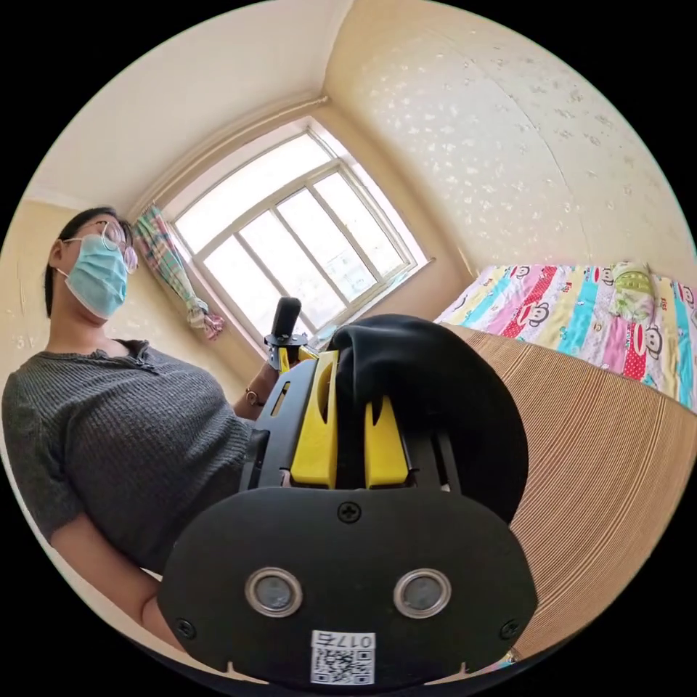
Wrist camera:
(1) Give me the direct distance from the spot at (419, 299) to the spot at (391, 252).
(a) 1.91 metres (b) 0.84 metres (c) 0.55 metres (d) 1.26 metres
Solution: (b) 0.84 metres
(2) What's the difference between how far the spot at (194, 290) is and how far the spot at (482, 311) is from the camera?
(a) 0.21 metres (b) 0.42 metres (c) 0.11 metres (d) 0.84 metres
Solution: (b) 0.42 metres
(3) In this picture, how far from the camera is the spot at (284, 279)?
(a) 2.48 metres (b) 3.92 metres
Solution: (a) 2.48 metres
